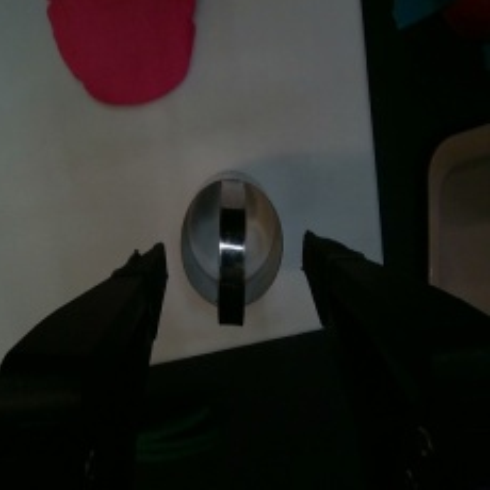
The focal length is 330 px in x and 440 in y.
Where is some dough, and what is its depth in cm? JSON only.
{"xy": [128, 22], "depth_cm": 19.4}
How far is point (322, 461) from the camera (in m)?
0.235
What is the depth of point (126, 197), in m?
0.212
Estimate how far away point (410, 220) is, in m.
0.207
